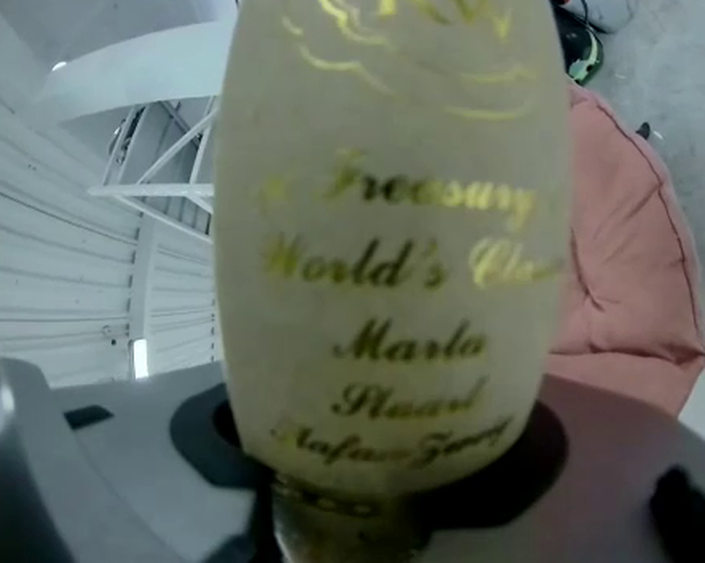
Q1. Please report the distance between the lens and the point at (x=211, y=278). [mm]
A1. 3834 millimetres

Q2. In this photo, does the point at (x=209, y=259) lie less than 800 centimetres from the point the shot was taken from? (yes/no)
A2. yes

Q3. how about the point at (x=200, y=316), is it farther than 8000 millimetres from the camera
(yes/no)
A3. no

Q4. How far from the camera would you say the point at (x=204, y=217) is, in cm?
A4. 167.3 centimetres

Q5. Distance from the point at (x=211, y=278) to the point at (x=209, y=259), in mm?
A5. 333 millimetres

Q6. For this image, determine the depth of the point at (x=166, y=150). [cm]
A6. 108.3 centimetres

